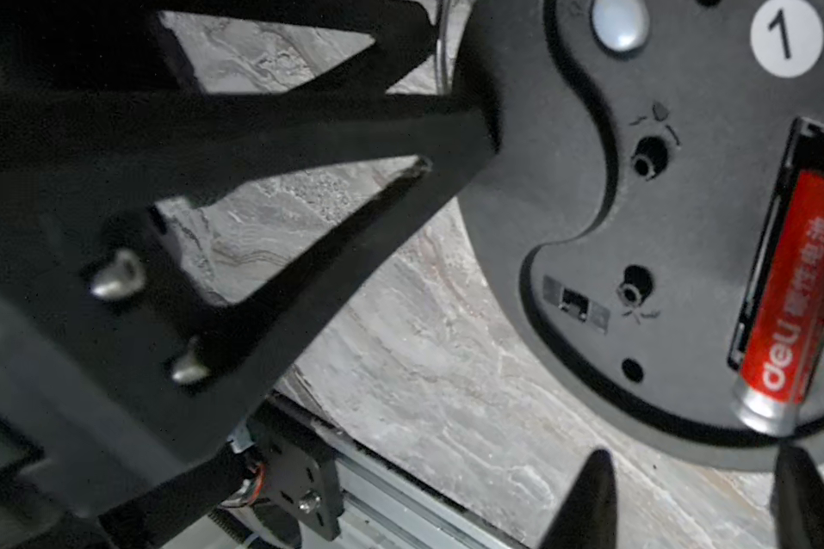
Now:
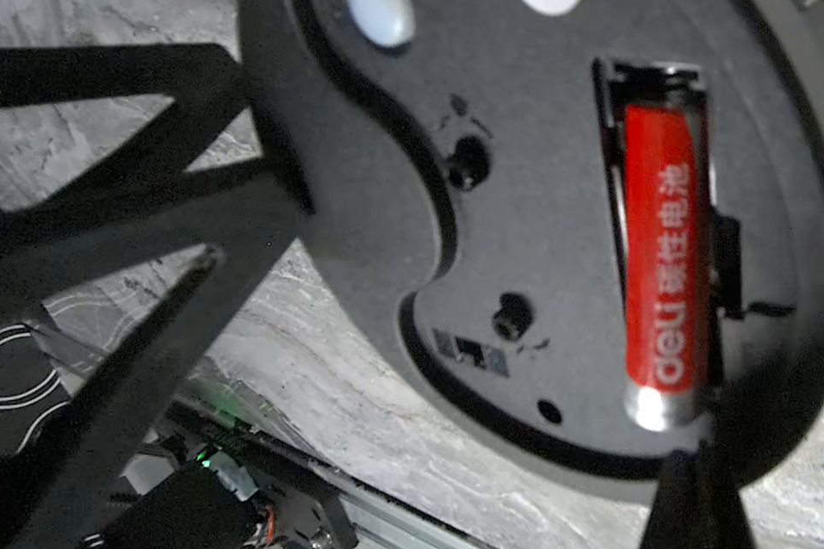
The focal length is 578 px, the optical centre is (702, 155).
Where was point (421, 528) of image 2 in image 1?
[417, 499]
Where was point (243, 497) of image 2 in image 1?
[237, 450]
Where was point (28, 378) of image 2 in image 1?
hidden
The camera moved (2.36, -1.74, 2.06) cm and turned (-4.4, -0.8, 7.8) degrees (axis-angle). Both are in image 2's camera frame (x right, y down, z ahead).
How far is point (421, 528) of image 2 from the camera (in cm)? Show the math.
In image 1: (417, 499)
Lens distortion: small, but non-square pixels can throw off triangulation
Depth ≈ 31.0 cm
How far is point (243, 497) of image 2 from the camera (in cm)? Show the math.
In image 1: (237, 450)
Lens distortion: small, but non-square pixels can throw off triangulation
Depth ≈ 36.2 cm
